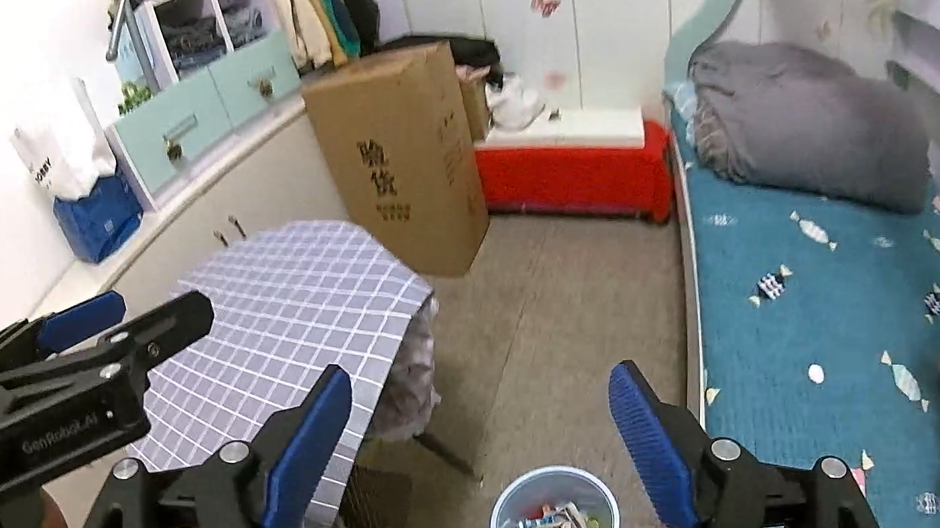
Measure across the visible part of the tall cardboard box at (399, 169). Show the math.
True span ~ 54.2 cm
Edges: (336, 184), (473, 152)
Span in pixels = sqrt((473 - 336)**2 + (184 - 152)**2) = 141 px
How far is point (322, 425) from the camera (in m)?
0.089
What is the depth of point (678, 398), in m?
1.064
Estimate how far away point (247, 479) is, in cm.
6.4
